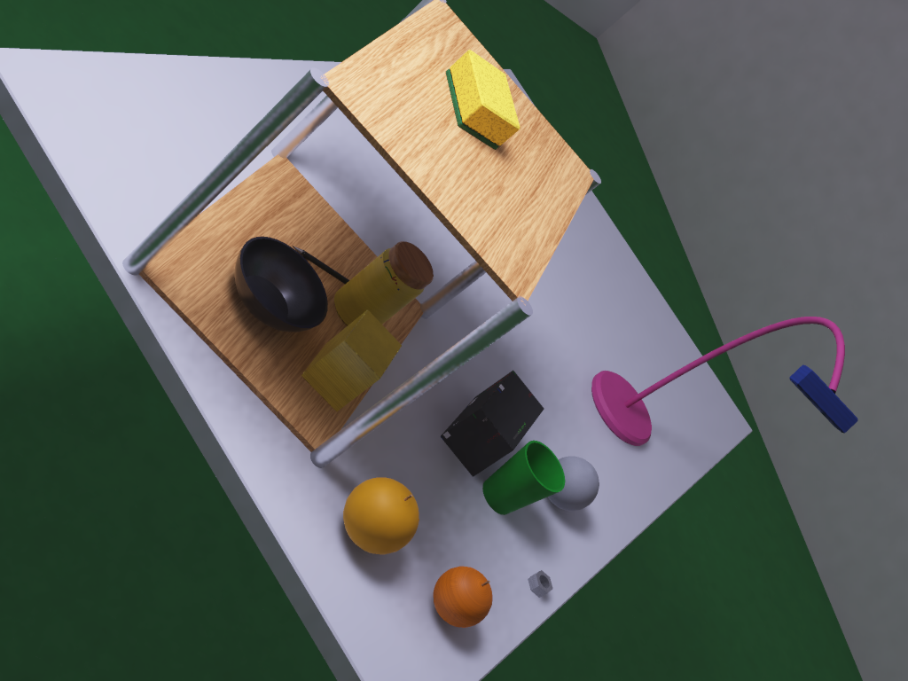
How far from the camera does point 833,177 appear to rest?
4498 millimetres

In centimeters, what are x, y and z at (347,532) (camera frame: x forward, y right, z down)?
(116.5, -10.8, 19.4)

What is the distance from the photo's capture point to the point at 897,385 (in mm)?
4083

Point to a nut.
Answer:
[540,583]

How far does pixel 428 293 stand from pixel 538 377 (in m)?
0.213

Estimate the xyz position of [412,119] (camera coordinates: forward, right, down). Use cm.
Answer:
(109.3, -3.9, -21.0)

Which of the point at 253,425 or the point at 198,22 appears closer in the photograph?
the point at 253,425

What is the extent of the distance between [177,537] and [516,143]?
120.4cm

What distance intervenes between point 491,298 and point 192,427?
63.1 centimetres

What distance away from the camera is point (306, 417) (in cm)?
121.7

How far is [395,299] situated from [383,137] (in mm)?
317

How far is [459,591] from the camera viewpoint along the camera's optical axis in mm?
1178

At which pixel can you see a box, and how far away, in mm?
[492,424], 1350 mm

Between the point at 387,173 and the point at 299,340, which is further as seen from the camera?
the point at 387,173

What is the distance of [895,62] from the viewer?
444.3 cm

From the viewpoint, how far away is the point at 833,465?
4173 mm

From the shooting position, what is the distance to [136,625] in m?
1.959

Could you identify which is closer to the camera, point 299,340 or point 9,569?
point 299,340

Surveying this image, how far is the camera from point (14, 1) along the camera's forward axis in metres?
2.619
